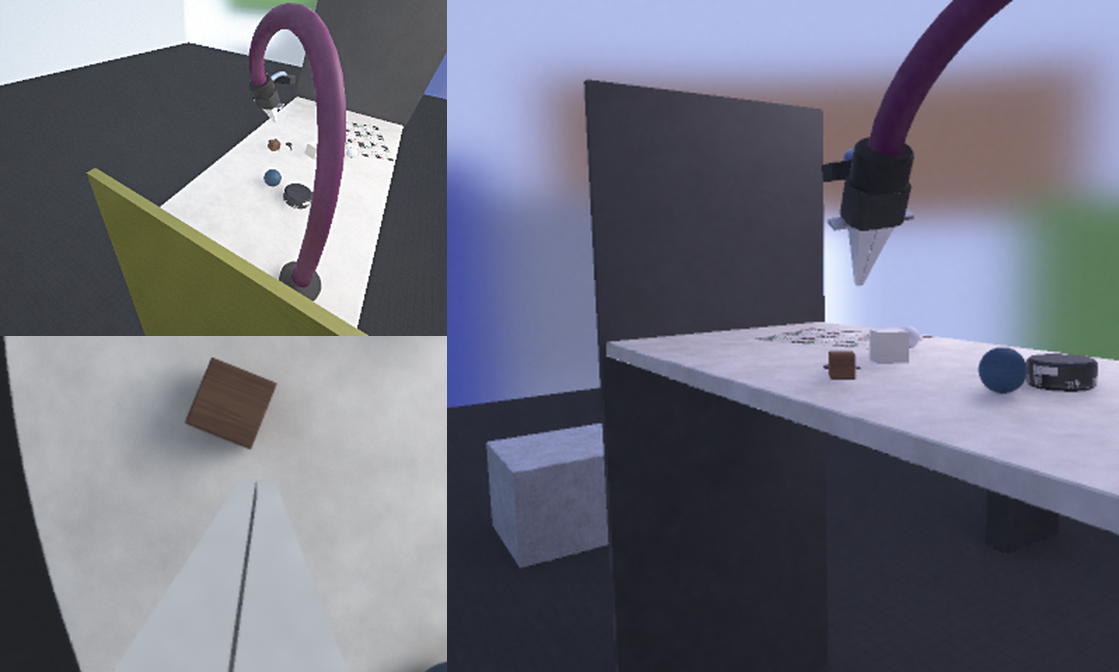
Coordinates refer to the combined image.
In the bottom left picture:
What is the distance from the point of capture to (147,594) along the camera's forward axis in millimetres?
277

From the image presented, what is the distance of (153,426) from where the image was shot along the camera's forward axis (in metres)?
0.27

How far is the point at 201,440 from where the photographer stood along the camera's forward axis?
0.869 ft

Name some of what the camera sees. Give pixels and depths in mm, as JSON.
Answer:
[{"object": "cube", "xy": [231, 403], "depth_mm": 228}]

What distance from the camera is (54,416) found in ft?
0.87

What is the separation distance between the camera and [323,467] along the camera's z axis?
0.870ft

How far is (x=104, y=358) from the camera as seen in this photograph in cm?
26.1

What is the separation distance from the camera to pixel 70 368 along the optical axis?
262 millimetres
